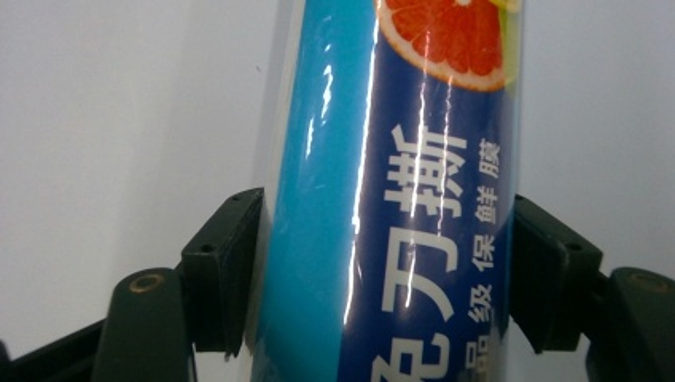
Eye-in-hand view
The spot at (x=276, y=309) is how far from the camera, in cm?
About 6.7 cm.
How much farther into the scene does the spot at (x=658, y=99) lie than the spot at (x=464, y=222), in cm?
About 3.6 cm.
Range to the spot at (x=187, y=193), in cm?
About 13.5 cm.
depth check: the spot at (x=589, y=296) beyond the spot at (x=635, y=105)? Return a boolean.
False
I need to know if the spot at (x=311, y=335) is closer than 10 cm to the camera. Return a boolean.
True
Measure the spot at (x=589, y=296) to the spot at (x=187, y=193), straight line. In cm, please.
About 12.9 cm.
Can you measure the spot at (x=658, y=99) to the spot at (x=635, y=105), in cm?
About 0.6 cm.
